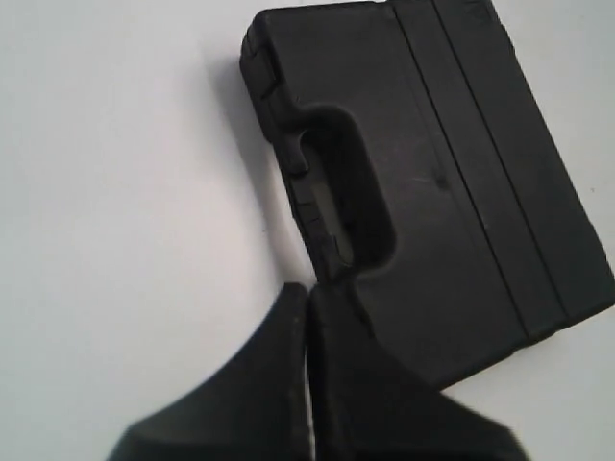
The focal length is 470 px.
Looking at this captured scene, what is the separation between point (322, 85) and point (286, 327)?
0.847 feet

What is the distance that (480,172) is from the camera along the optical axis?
0.338m

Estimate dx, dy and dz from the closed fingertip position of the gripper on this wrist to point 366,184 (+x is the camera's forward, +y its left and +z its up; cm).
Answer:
(19.7, -3.9, 4.8)

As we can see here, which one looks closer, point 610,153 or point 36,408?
point 36,408

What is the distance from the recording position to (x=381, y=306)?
287 mm

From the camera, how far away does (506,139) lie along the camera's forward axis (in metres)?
0.355

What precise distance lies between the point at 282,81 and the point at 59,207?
0.547ft

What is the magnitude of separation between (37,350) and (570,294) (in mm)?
344

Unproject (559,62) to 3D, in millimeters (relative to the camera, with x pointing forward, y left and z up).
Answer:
(488, -259, 149)

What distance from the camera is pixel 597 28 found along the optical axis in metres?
0.521

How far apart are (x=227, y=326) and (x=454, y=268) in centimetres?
15.4

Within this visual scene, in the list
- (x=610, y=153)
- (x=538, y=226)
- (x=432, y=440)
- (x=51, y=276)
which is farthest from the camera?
(x=610, y=153)

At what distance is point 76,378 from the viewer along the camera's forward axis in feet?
0.924

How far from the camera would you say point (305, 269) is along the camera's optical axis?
1.134ft

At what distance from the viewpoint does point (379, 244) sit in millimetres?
310

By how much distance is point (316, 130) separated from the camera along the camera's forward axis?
0.331 metres

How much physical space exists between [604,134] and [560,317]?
9.87 inches

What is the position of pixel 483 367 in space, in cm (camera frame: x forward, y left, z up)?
(29.4, -11.0, -9.8)

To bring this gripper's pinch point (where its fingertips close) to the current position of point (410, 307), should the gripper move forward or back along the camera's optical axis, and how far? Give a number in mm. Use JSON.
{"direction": "forward", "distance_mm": 171}

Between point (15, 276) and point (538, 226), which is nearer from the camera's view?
point (15, 276)

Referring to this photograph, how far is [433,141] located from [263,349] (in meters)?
0.279

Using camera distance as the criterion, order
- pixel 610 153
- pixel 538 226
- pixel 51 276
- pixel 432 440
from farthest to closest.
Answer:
pixel 610 153 → pixel 538 226 → pixel 51 276 → pixel 432 440

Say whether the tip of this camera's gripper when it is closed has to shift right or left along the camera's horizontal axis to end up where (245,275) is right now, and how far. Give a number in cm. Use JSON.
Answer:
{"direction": "left", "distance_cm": 4.4}

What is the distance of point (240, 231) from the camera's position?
0.339 meters

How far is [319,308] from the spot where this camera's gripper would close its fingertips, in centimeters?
2.2

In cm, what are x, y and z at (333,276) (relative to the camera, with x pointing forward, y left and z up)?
(30.4, -1.8, -4.3)

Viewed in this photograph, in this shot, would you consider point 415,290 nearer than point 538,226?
Yes
